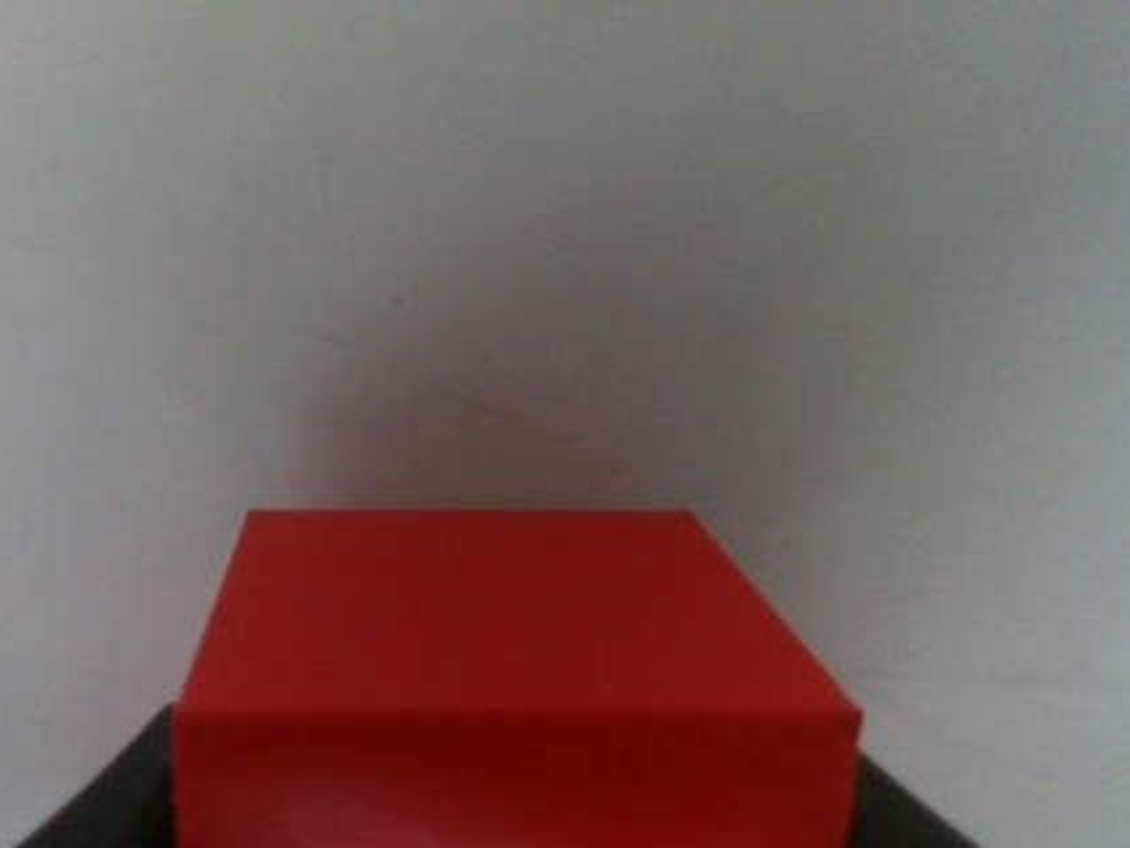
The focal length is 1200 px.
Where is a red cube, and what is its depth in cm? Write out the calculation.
Position in the image: (515, 729)
Endpoints: (174, 736), (854, 736)
Span in pixels = 854 - 174 = 680 px
Physical span ≈ 4.9 cm
Depth = focal length * physical span / span in pixels = 1200 * 4.9 / 680 = 8.6 cm
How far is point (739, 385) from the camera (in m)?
0.137
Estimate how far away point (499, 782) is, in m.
0.086
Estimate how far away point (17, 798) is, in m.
0.145
